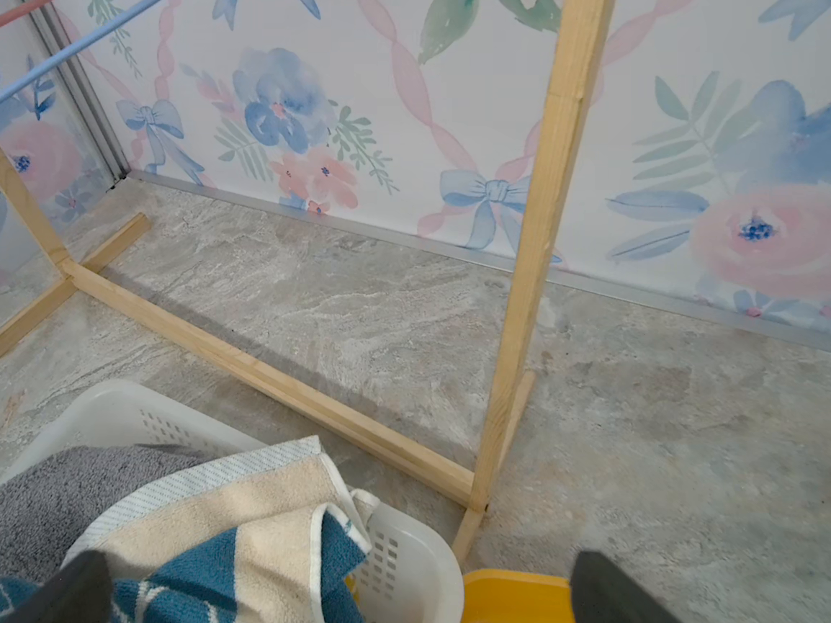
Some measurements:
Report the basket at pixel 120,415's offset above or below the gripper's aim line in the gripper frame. down by 7.5 in
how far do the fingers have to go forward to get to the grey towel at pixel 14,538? about 5.7 in
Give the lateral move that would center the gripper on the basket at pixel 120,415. left by 8.1 in
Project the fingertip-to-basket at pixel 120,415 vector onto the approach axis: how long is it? about 11.0 in
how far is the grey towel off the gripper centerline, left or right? left by 8.2 in
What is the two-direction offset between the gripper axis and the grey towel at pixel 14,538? left by 8.2 in; down by 6.7 in
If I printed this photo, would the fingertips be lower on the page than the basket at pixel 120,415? yes
